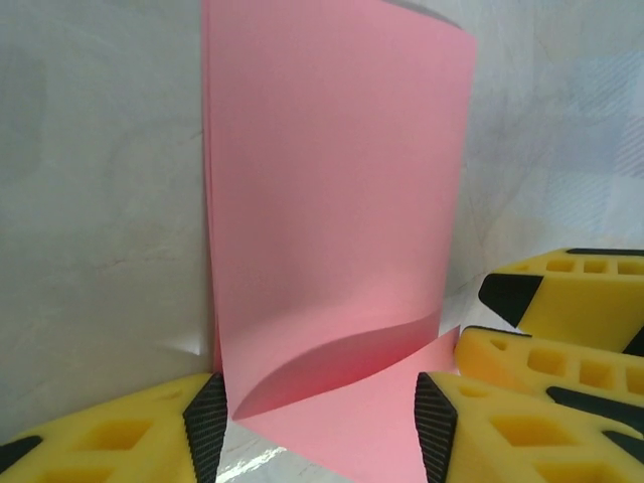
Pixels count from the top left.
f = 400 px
Query: Work out how much the end effector should move sideways and vertically to point at the paper located at [336, 98].
Result: right: 0.004 m, then up: 0.062 m
Query: if the hand moves 0.02 m straight ahead, does it still fall short of the paper located at [336, 98]
Return a boolean.
Result: true
